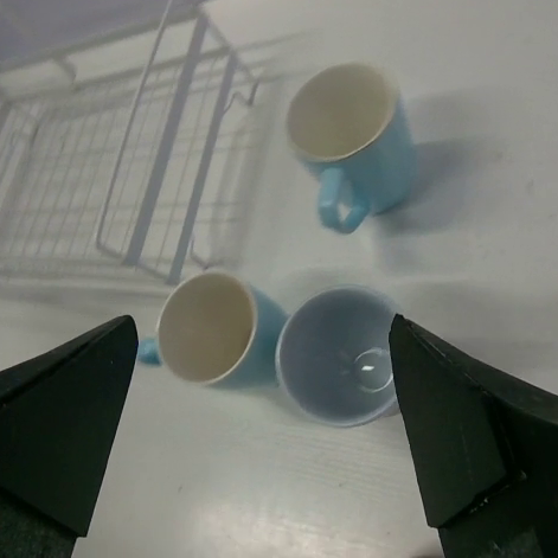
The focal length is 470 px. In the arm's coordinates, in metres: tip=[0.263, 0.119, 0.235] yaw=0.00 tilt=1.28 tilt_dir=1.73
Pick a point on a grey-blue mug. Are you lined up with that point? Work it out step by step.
Grey-blue mug: at (332, 353)
Where the gripper would land if it went straight down: (411, 396)
Error right in the image ≈ -0.043 m
Error up in the image ≈ 0.026 m
Image right, in the arm's axes = (cos(yaw), sin(yaw)) = (cos(0.00), sin(0.00)) = (1.000, 0.000)
Image up, in the arm's axes = (-sin(yaw), cos(yaw)) = (0.000, 1.000)
Move = error right * image right + error up * image up = -0.043 * (1.000, 0.000) + 0.026 * (0.000, 1.000) = (-0.043, 0.026) m
Goal = tip + move = (0.263, 0.119) + (-0.043, 0.026) = (0.220, 0.145) m
Distance to move = sqrt((-0.043)^2 + 0.026^2) = 0.050 m
Lined up (within 0.02 m)? 0.050 >= 0.02, so no
